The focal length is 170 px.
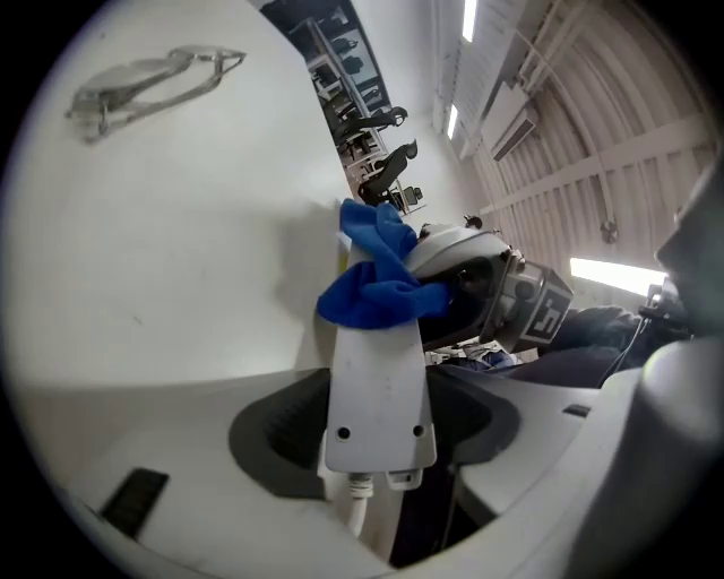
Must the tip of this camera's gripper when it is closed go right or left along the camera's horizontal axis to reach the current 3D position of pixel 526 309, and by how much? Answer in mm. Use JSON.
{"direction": "right", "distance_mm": 132}

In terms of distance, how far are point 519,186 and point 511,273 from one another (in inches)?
140.79

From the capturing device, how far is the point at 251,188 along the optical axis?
3.48 inches

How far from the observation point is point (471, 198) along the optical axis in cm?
393.8

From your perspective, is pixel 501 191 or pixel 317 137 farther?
pixel 501 191

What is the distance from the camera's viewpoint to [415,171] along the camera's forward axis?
12.804 feet

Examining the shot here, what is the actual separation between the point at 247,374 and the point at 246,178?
4.56 inches

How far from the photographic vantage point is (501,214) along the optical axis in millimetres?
3189

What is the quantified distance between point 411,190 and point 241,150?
425.8 cm

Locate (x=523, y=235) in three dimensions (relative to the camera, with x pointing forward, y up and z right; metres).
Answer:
(2.696, 0.904, 2.921)

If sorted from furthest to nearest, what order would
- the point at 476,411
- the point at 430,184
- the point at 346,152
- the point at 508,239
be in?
the point at 430,184 > the point at 508,239 > the point at 346,152 > the point at 476,411

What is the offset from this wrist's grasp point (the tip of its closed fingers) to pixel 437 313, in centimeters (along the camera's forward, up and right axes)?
(1.1, 2.9, 3.7)

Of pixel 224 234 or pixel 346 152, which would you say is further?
pixel 346 152

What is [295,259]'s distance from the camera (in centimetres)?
11.7

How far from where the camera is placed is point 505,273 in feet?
0.434

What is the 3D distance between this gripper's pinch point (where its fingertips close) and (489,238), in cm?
12.0

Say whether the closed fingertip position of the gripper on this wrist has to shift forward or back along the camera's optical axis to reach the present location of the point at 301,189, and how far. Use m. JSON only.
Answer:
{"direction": "forward", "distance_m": 0.032}

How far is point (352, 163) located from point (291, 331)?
3.454 metres

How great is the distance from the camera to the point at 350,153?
2876 mm

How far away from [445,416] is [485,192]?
4.925m

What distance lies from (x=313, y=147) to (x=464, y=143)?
4.859 metres

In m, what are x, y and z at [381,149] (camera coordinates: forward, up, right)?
(2.684, 2.435, 0.103)

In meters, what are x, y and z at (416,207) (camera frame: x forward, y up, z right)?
(4.093, 1.890, 1.041)

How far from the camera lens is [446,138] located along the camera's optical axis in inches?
143.01

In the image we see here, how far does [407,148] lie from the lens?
1554 millimetres

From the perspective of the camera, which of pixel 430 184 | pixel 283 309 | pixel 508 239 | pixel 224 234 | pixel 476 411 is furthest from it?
pixel 430 184

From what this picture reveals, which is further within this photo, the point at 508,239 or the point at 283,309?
the point at 508,239
